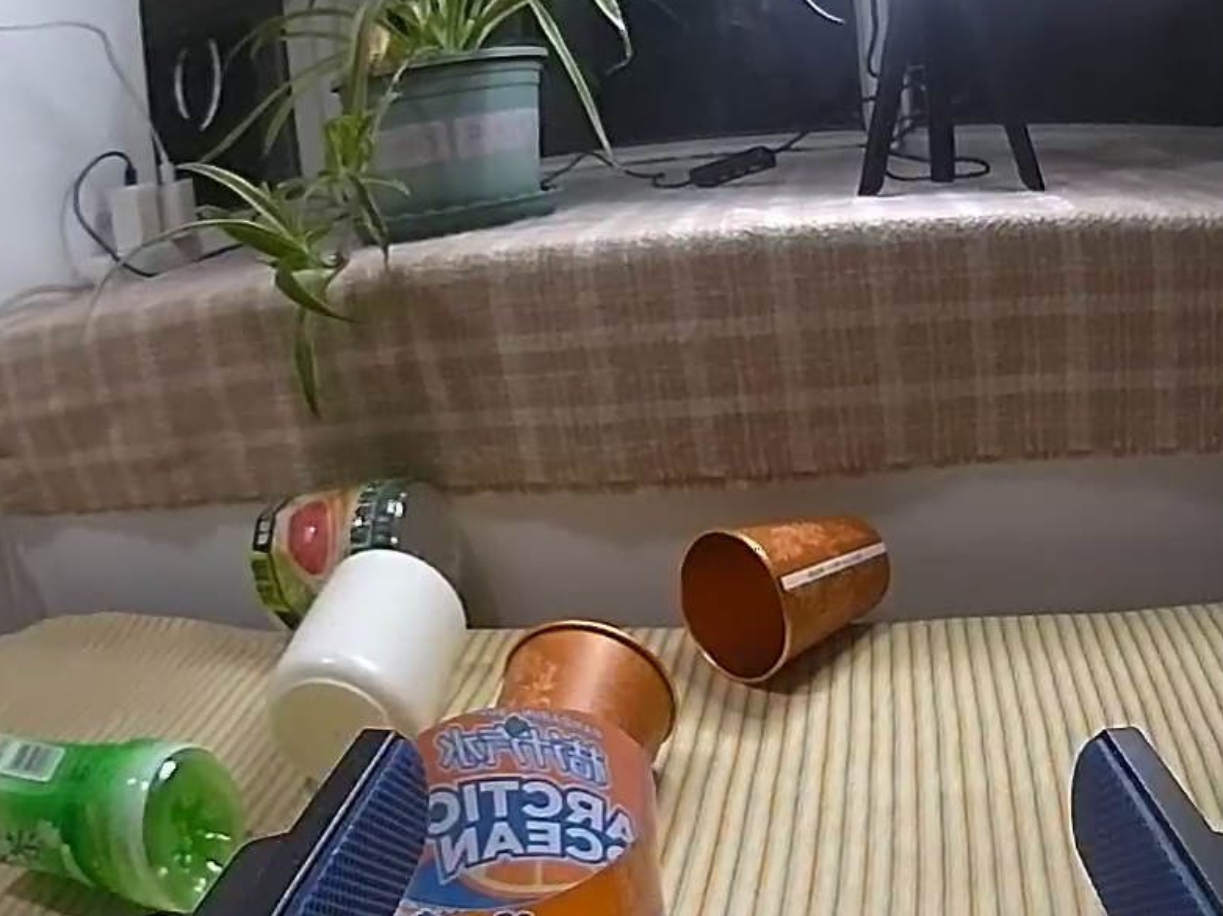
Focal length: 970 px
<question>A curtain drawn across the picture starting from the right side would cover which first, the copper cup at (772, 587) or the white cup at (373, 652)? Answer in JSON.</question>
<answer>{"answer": "the copper cup"}</answer>
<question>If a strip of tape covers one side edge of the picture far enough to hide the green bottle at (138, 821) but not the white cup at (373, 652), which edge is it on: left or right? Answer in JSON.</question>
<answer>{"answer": "left"}</answer>
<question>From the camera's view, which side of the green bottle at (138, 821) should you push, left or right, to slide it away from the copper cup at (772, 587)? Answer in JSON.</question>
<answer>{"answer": "right"}</answer>
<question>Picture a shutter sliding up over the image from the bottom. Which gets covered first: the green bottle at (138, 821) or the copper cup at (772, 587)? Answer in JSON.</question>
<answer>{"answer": "the green bottle"}</answer>
